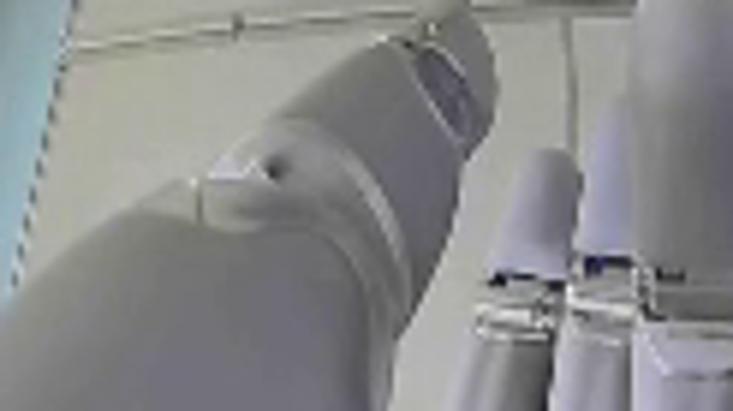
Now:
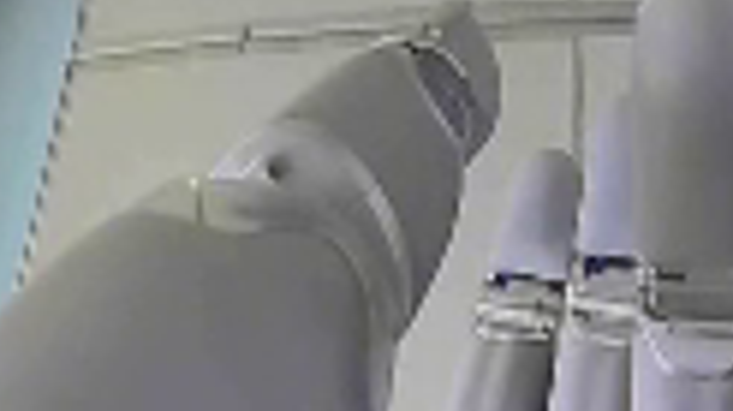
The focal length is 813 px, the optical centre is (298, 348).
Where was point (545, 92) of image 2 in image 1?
[540, 82]
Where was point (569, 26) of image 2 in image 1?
[560, 8]
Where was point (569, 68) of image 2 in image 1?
[561, 52]
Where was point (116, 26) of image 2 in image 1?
[109, 18]
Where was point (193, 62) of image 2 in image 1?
[186, 51]
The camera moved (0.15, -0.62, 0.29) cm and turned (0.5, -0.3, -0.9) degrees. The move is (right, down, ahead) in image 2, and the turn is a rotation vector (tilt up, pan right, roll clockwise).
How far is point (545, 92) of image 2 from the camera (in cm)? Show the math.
Match in image 1: (540, 82)
Lens distortion: too large to triangulate
Depth ≈ 107.6 cm
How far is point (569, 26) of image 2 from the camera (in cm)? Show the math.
Match in image 1: (560, 8)
Lens distortion: too large to triangulate
Depth ≈ 107.0 cm
